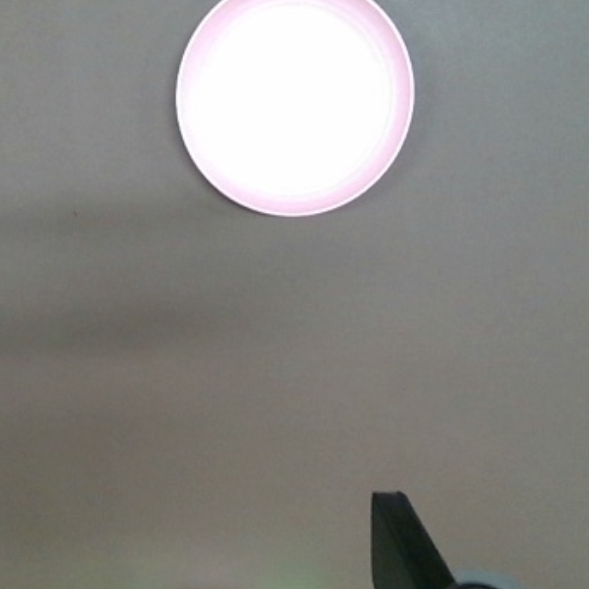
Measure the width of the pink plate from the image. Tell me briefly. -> Close to 197 mm.
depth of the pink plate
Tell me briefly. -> The depth is 557 mm.
